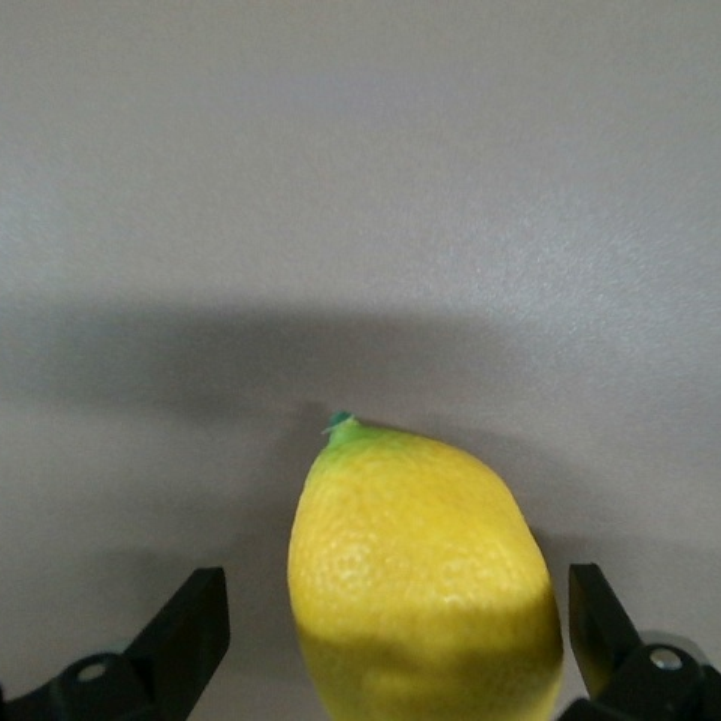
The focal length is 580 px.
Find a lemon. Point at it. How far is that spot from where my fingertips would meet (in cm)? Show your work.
Where the fingertips would meet: pixel (399, 574), depth: about 16.4 cm
Lemon: pixel (425, 609), depth: about 12.0 cm
Forward = object depth - fingertip depth = 12.0 - 16.4 = -4.4 cm
Right of the fingertips: about 0.8 cm
Down from the fingertips: about -0.9 cm
Straight-line distance = sqrt(forward^2 + right^2 + down^2) = sqrt((-4.4)^2 + 0.8^2 + (-0.9)^2) = 4.6 cm
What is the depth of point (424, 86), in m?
0.159
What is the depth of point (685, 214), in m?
0.162
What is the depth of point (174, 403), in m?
0.165
